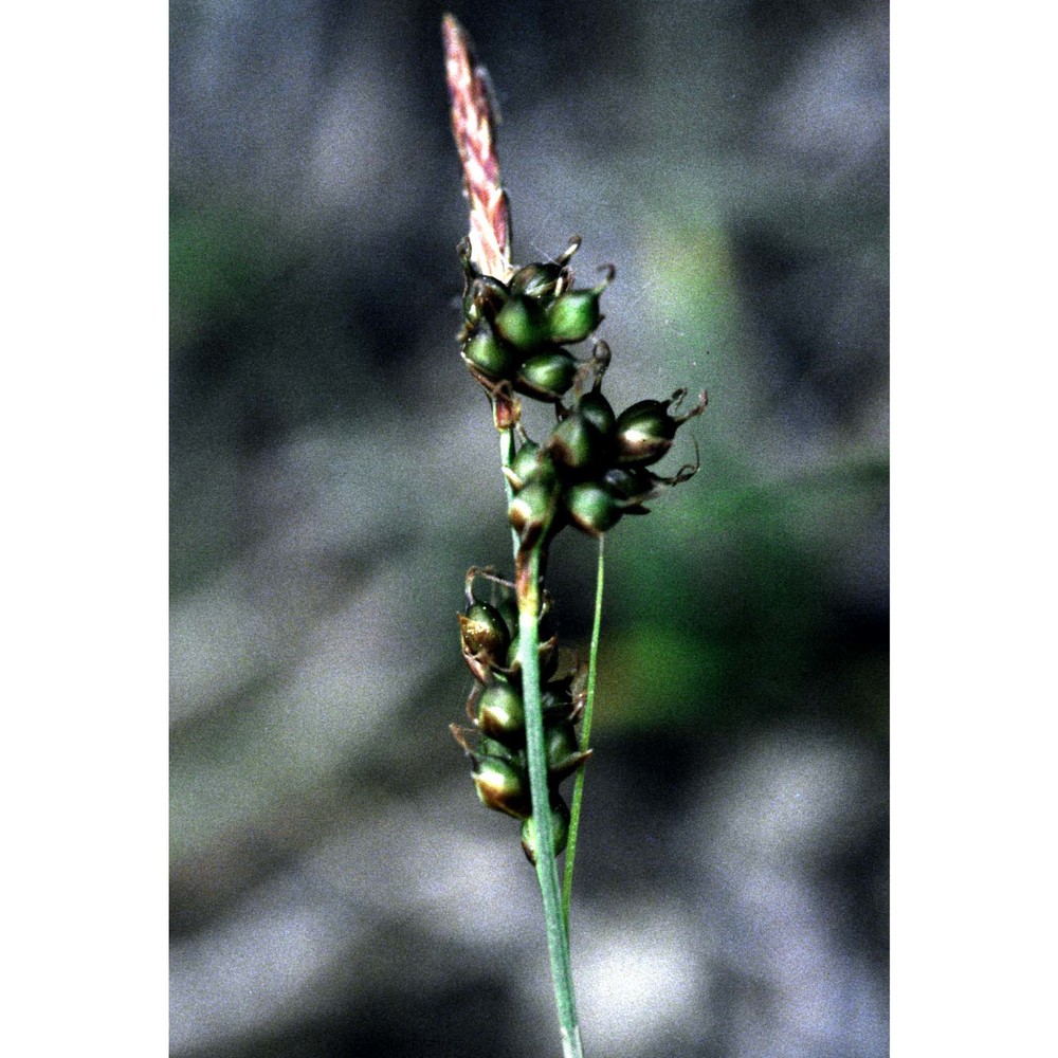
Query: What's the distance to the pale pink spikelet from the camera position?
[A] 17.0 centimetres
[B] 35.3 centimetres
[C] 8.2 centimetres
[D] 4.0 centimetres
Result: [C]
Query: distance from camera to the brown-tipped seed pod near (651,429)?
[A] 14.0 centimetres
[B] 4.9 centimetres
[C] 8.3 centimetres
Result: [C]
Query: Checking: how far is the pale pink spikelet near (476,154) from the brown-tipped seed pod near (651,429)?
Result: 1.8 centimetres
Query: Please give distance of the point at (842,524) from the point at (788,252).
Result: 1.9 centimetres
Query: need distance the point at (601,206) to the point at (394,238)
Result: 1.4 centimetres
